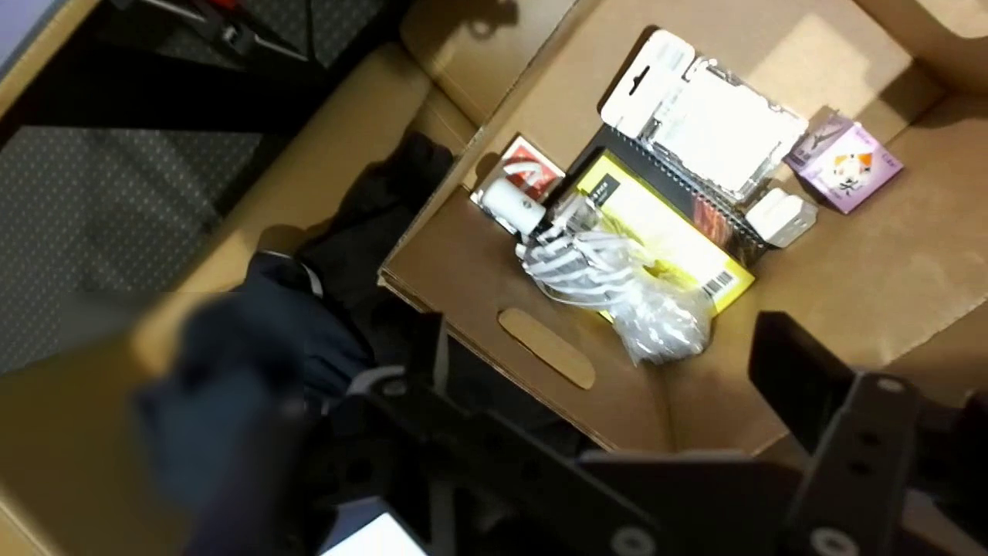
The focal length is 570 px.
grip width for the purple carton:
7.7 cm
